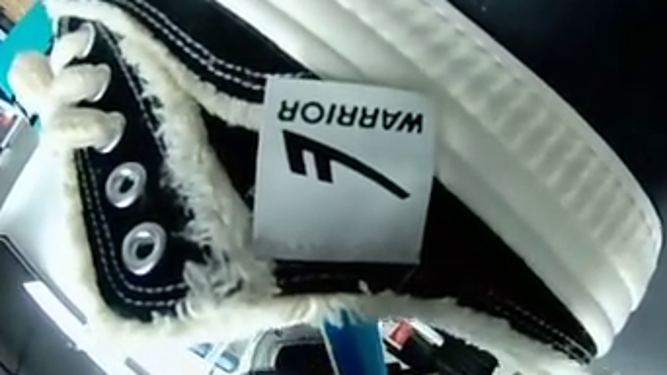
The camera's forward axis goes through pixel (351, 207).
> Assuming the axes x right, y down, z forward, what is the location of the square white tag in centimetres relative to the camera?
(-0.3, -1.4, 8.0)
